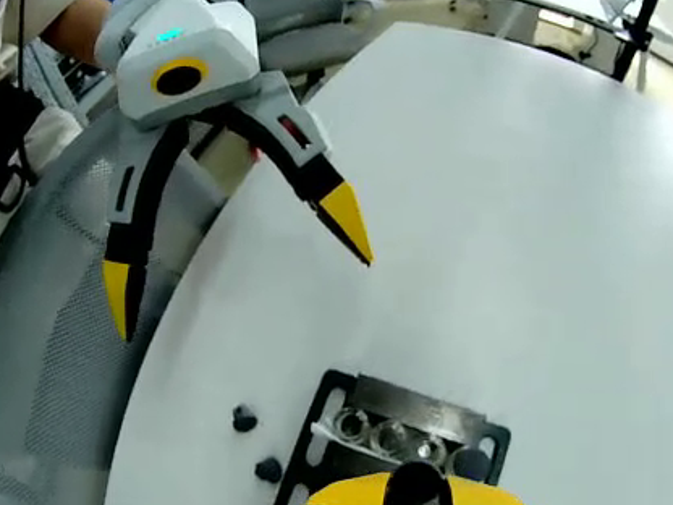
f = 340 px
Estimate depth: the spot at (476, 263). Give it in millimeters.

263mm

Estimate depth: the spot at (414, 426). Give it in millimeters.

165mm

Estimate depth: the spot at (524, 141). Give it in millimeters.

342mm

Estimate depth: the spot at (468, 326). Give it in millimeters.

236mm

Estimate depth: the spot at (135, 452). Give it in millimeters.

220mm

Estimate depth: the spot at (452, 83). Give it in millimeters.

421mm

